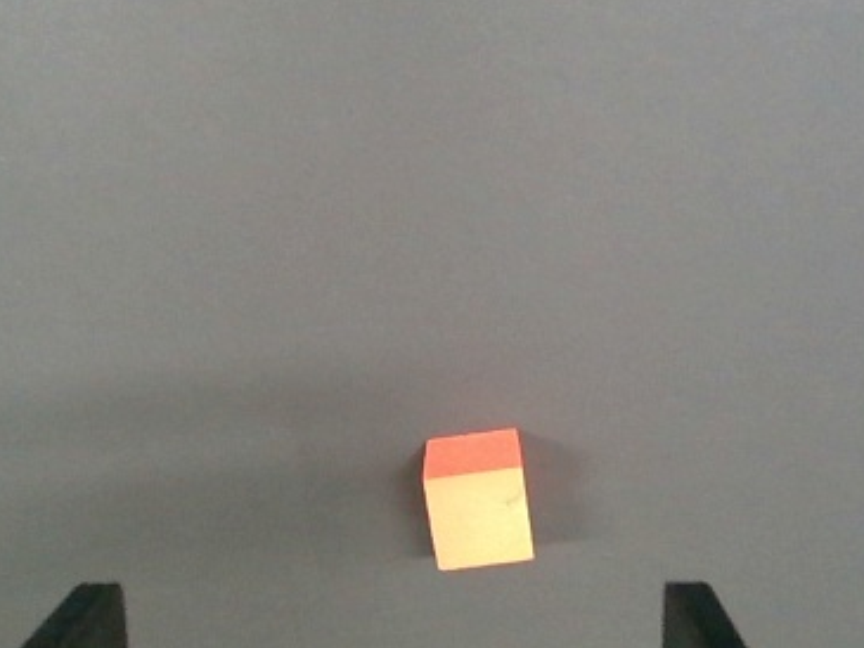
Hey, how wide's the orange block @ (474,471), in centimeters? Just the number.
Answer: 6.0
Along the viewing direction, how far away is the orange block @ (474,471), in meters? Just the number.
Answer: 0.555
